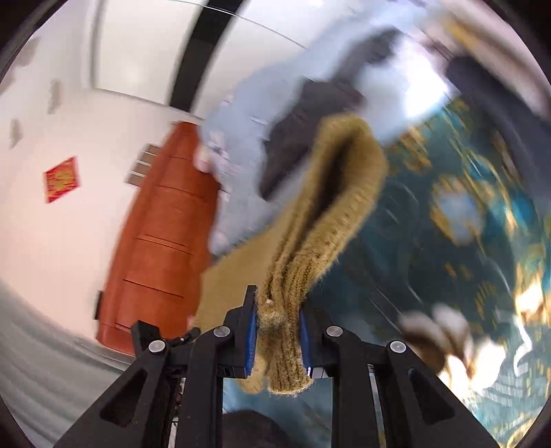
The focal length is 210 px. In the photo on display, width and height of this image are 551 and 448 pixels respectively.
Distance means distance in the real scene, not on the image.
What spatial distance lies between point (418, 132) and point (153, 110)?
84.68 inches

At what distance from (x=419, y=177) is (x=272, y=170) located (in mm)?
367

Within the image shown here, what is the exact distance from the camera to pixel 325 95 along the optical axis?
1.264 ft

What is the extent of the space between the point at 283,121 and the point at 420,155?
1.420ft

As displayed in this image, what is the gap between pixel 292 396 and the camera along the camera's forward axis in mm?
329

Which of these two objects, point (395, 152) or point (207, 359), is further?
point (395, 152)

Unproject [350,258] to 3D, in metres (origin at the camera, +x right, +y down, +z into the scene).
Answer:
(0.125, 0.034, 0.336)

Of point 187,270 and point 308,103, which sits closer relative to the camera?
point 308,103

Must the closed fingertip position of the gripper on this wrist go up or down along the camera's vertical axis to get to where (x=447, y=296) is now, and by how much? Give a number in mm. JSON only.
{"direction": "down", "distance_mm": 29}

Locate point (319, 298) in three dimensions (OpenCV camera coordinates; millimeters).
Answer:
(82, 111, 376)

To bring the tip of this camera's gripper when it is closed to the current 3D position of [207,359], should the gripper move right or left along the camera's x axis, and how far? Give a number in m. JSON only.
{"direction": "left", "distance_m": 0.024}

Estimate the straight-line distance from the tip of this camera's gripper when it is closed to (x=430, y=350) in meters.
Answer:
0.198

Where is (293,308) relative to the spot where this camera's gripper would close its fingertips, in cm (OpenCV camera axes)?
(0.8, -0.1, -2.7)

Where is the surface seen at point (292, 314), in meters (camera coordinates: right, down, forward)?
(0.009, 0.038, 0.101)

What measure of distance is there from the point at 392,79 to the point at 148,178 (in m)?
1.496

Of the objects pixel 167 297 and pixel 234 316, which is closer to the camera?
pixel 234 316

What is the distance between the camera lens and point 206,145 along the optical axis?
3.700ft

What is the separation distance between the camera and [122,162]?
1.278 meters

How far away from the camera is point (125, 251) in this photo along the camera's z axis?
1.046 metres

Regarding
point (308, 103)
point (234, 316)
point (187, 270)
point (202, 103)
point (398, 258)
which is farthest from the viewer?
point (202, 103)

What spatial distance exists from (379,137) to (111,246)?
5.049 ft

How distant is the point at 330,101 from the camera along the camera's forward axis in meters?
0.374

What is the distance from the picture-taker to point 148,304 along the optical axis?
1.000m

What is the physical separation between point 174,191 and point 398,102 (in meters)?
1.347

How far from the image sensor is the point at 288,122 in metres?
0.525

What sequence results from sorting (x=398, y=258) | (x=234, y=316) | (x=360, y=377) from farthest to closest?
(x=398, y=258)
(x=234, y=316)
(x=360, y=377)

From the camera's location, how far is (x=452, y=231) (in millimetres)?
185
